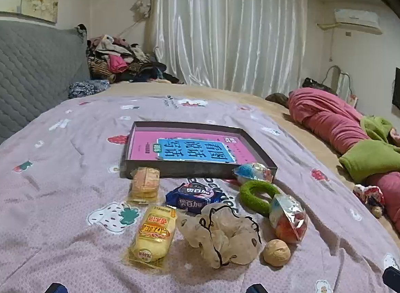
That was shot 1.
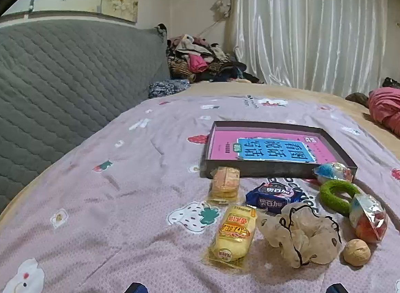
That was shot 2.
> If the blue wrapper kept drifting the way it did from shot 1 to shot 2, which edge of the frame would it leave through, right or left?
right
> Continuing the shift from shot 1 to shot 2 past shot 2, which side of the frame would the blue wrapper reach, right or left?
right
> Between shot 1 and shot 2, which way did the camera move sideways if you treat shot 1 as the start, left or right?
left
